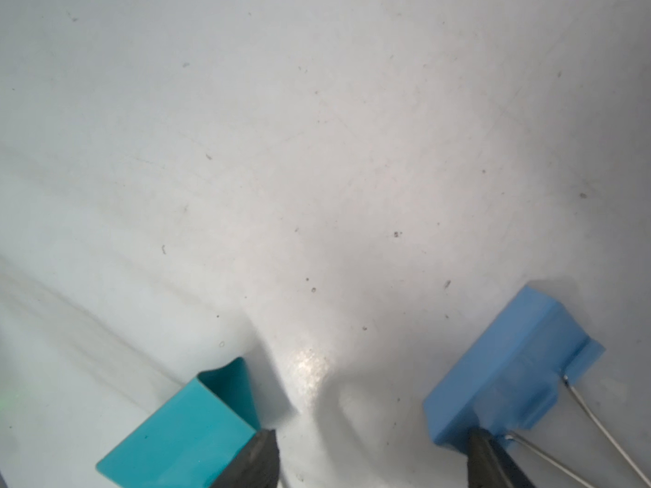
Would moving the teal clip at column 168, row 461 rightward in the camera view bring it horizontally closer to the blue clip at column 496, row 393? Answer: yes
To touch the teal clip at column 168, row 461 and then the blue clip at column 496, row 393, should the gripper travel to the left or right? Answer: right
